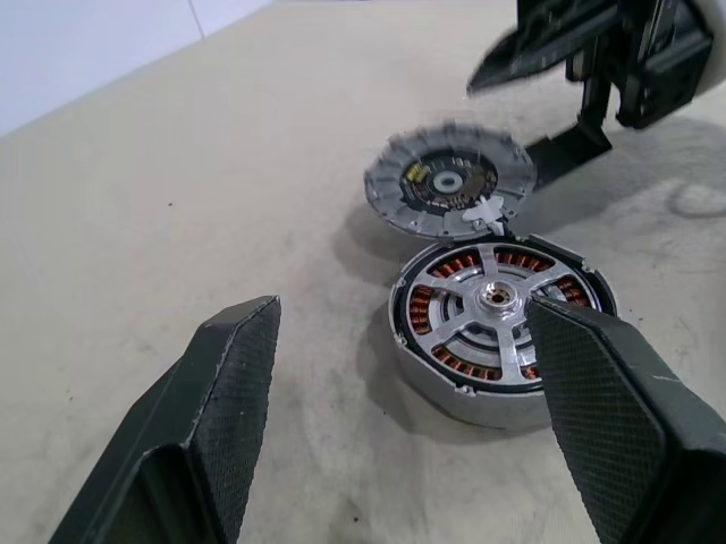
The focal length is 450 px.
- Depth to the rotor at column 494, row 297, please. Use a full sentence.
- The distance from the camera to the rotor at column 494, row 297 comes out to 7.4 inches.
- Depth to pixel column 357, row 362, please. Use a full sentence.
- The distance from the camera to pixel column 357, row 362 comes out to 8.2 inches.
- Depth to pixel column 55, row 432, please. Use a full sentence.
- The distance from the camera to pixel column 55, row 432 comes out to 8.1 inches.
